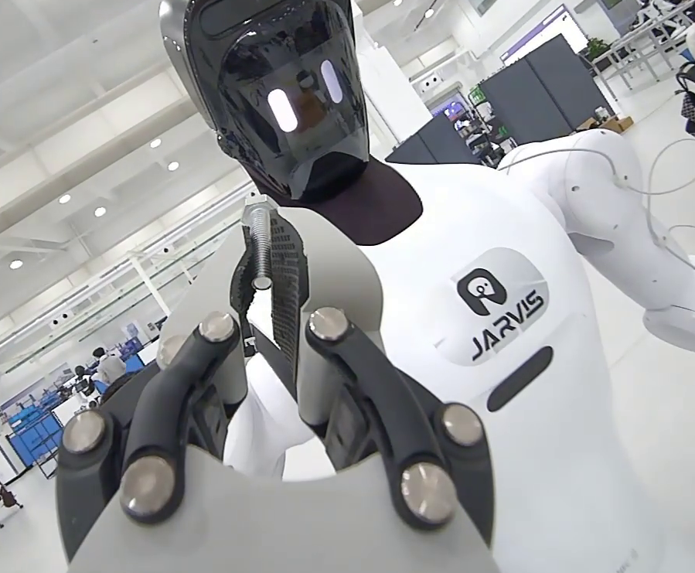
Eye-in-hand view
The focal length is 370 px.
Q1. Could you estimate how far the surface at x=175, y=435 is from the camera?
A. 7 cm B. 4 cm C. 1 cm D. 2 cm
A1. A

Q2. How far does the surface at x=59, y=304 lie from the point of view of this shot?
A. 514 cm B. 320 cm
A2. A

Q3. Is the surface at x=164, y=119 nearer to the camera than the surface at x=305, y=178, or the other way round?
A. the surface at x=164, y=119 B. the surface at x=305, y=178
A3. B

Q4. What depth would a depth sensor at the camera report for the surface at x=223, y=210?
A. 563 cm B. 921 cm C. 344 cm D. 1505 cm
A4. A

Q5. Give the depth of the surface at x=604, y=23 relative to the camera.
A. 184 cm B. 434 cm C. 283 cm D. 120 cm
A5. B

Q6. Looking at this photo, what's the depth of the surface at x=412, y=158?
A. 2510 cm B. 1267 cm C. 323 cm D. 639 cm
A6. C

